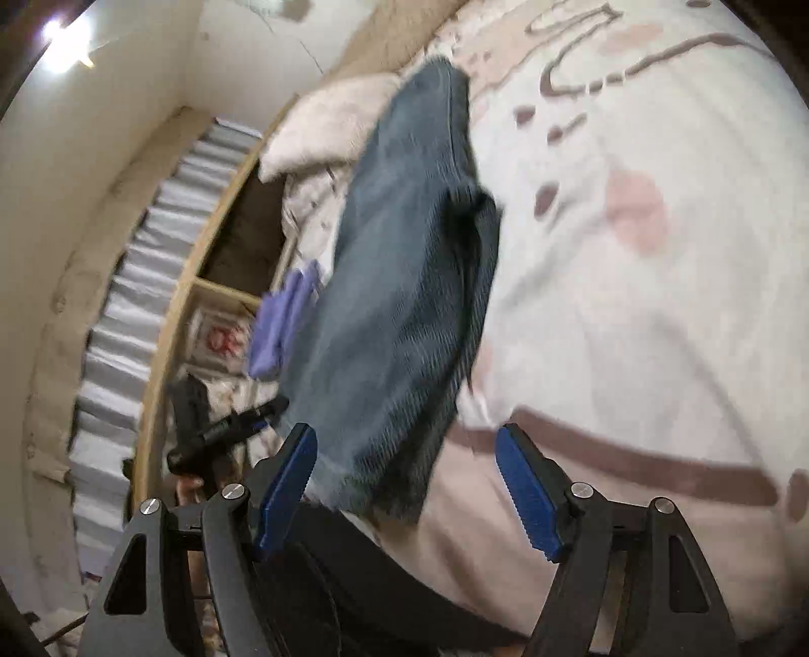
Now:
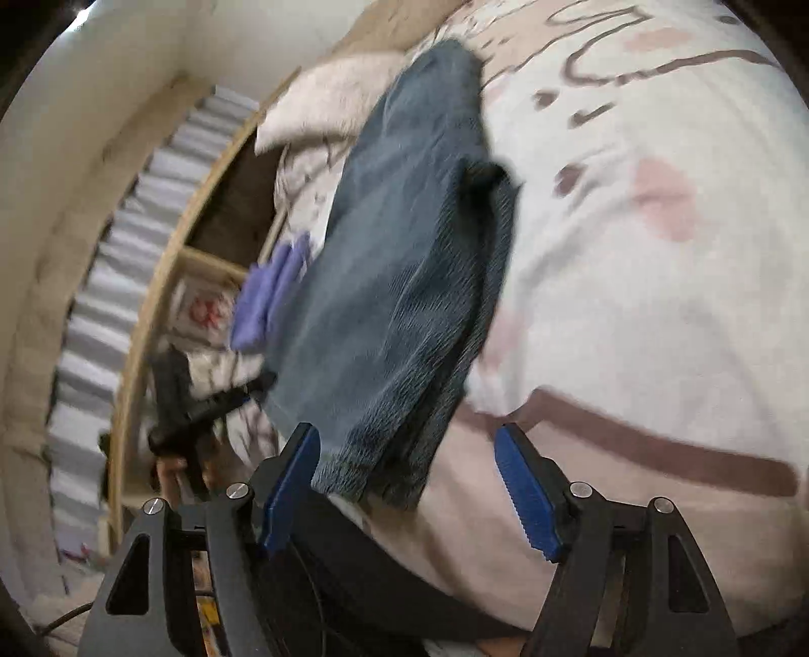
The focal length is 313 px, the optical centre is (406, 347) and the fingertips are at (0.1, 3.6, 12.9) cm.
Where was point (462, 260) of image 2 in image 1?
[450, 287]
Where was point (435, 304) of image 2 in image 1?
[428, 330]
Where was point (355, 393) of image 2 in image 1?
[360, 416]
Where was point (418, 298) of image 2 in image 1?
[413, 325]
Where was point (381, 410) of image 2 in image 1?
[383, 431]
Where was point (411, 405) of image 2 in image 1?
[408, 426]
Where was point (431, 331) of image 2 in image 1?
[425, 356]
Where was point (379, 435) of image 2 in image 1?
[382, 454]
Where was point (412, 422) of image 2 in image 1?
[410, 442]
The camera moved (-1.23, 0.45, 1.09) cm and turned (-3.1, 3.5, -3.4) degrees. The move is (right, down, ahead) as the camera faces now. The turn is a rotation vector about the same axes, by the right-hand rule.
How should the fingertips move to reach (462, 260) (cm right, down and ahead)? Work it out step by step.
Same point in image 1: (450, 287)
Lens distortion: too large to triangulate
Estimated depth: about 15.5 cm
Right of the camera: about 2.9 cm
Down from the camera: about -4.5 cm
From the fingertips = (right, down, depth) - fingertips = (2.9, -4.5, 15.5) - (0.1, 3.6, 12.9) = (2.8, -8.1, 2.6) cm
If I closed now, would that point be between the fingertips? no
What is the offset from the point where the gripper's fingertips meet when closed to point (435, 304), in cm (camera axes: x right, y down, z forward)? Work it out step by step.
Same point in image 1: (428, 330)
Lens distortion: small
Without the rotation = (428, 330) rotated by (3.1, -3.5, 3.4) degrees = (410, 314)
Shift in x = 410 - 435 = -25 px
Pixels from centre = 410 - 406 = 4 px
Depth = (focal length * move right - pixels from centre * move ahead) / shift = (313 * (-1.23) - 4 * 1.09) / (-25) = (-384.99 - 4.36) / (-25) = -389.35 / (-25) = 15.6 cm
Right of the camera = (x - centre x) * depth / focal length = (435 - 406) * 15.6 / 313 = 1.4 cm
Down from the camera = (y - centre y) * depth / focal length = (304 - 347) * 15.6 / 313 = -2.1 cm
From the fingertips = (right, down, depth) - fingertips = (1.4, -2.1, 15.6) - (0.1, 3.6, 12.9) = (1.3, -5.7, 2.7) cm
If I closed now, would that point be between the fingertips? no
